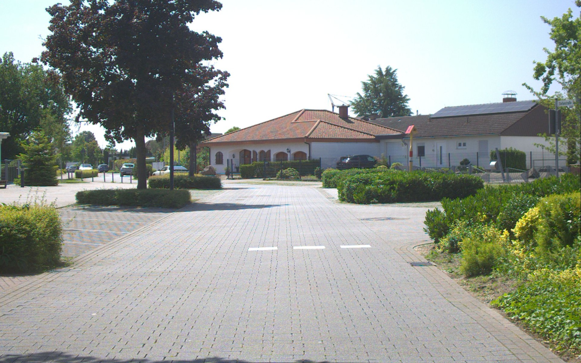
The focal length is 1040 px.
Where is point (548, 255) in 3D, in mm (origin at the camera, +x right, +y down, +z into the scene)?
(3043, 901, 12130)

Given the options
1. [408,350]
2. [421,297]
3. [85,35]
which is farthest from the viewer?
[85,35]

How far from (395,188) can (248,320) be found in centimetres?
2441

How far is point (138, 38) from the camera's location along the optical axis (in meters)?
34.6

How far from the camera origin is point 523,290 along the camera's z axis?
11.1 m

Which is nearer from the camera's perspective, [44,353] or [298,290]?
[44,353]

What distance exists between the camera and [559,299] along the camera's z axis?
977cm

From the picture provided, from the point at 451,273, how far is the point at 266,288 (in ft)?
8.54

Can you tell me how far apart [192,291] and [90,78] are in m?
26.0

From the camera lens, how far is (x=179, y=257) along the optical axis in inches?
632

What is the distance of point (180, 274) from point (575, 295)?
5807mm

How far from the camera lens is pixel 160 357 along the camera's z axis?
26.5 ft

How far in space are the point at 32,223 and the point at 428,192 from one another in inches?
850

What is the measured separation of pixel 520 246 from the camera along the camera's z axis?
14.3 meters

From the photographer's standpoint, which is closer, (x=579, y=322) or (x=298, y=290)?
(x=579, y=322)

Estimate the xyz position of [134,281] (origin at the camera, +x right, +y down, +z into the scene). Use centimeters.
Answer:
(-194, 130, 1310)

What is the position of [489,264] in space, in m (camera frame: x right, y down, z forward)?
(2.45, 1.05, 12.61)

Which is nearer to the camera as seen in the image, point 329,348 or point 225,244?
point 329,348

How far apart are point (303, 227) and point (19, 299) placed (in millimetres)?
10861

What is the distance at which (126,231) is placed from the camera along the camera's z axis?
22531 millimetres

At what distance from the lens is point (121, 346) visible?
28.2 ft

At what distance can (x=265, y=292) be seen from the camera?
11916 millimetres

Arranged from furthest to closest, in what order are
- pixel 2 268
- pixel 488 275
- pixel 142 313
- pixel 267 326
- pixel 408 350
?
pixel 2 268, pixel 488 275, pixel 142 313, pixel 267 326, pixel 408 350
